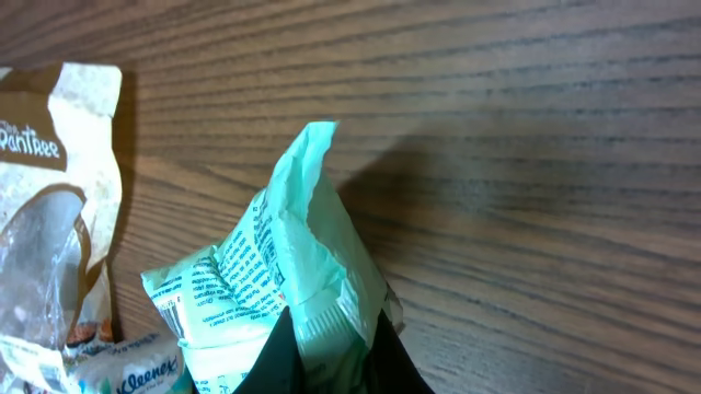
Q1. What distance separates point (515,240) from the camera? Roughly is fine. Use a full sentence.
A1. In camera coordinates, point (515,240) has a depth of 13 cm.

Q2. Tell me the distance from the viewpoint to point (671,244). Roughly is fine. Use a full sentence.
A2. The distance from the camera to point (671,244) is 11 cm.

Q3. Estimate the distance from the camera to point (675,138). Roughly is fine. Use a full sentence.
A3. The distance between the camera and point (675,138) comes out to 11 cm.

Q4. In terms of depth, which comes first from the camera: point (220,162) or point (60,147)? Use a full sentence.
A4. Of the two, point (220,162) and point (60,147), the one nearest the camera is point (220,162).

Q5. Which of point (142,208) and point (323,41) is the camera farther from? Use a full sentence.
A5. Between point (142,208) and point (323,41), the one lying at greater depth is point (142,208).

